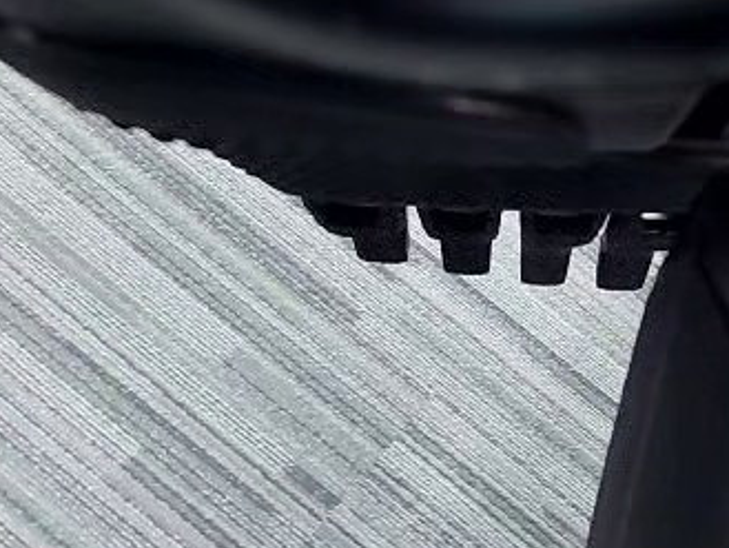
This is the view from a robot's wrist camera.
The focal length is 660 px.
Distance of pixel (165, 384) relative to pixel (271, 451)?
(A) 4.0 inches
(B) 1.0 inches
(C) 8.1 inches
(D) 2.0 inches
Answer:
A
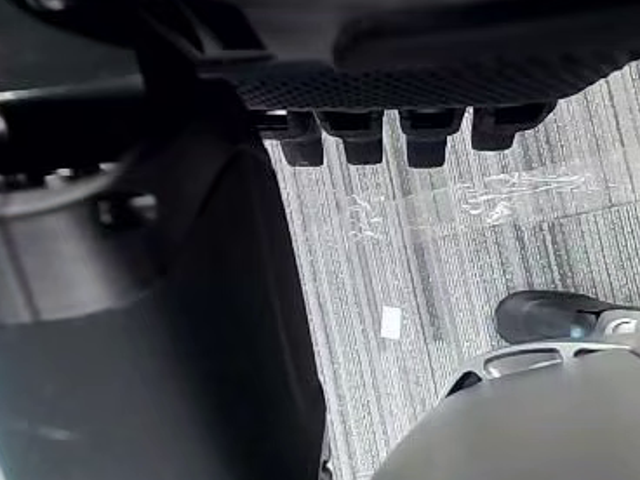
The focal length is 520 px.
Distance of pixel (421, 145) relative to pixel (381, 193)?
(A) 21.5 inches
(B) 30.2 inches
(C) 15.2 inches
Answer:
A
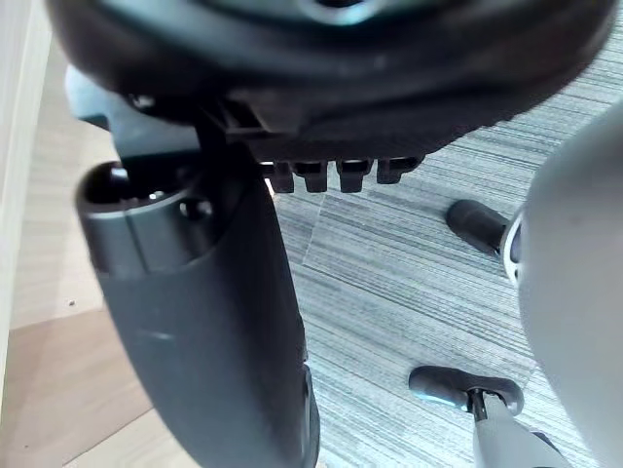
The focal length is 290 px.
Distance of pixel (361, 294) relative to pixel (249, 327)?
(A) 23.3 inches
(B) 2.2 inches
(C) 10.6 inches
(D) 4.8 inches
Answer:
A
